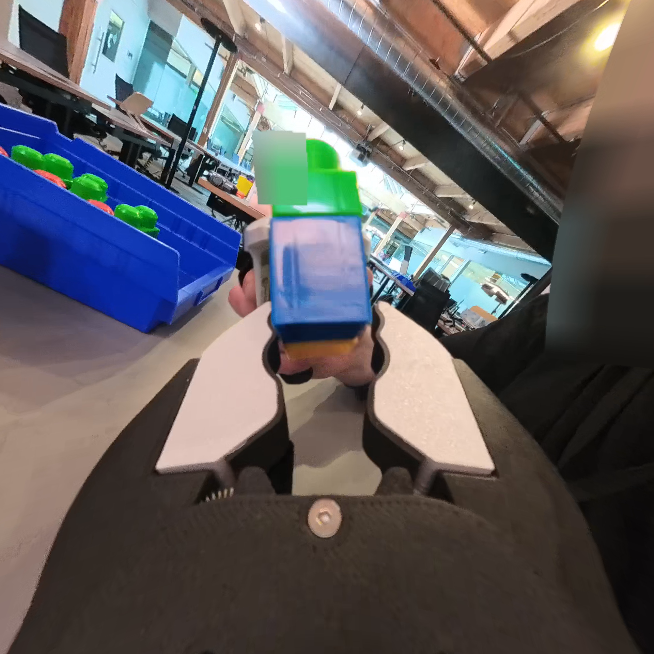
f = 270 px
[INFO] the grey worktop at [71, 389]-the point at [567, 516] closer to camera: the point at [567, 516]
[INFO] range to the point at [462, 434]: 6.7 cm
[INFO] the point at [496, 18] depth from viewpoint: 275.1 cm
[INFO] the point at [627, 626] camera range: 18.1 cm
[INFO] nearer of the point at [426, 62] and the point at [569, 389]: the point at [569, 389]
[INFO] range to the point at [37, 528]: 13.5 cm
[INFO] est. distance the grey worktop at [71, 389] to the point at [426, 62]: 419.6 cm
